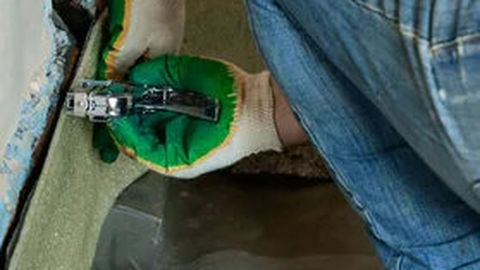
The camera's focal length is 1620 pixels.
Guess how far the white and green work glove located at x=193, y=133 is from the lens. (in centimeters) The white and green work glove located at x=193, y=133 has a depth from the camera of 159.6 centimeters.
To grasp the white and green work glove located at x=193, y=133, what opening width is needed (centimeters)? For the white and green work glove located at x=193, y=133, the width is 11.6 centimeters.
